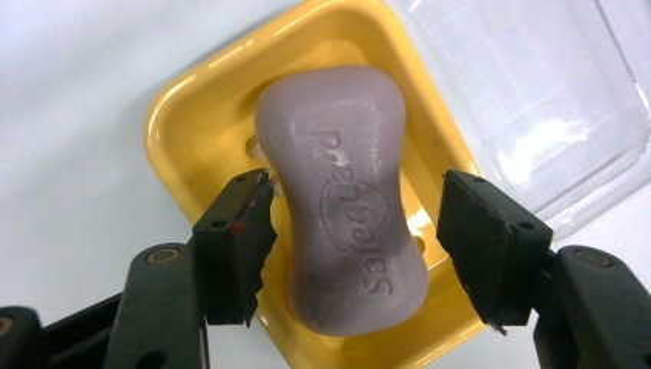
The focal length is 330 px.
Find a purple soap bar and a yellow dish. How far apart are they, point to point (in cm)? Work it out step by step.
Purple soap bar: pixel (330, 111), depth ≈ 10.1 cm
Yellow dish: pixel (330, 34), depth ≈ 11.6 cm
Offset in the image plane ≈ 3.0 cm
Depth offset = 11.6 - 10.1 = 1.5 cm
Distance = sqrt(offset in the image plane^2 + depth offset^2) = sqrt(3.0^2 + 1.5^2) = 3.4 cm
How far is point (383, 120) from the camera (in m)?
0.103
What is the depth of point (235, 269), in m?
0.070
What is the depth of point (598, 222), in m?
0.159
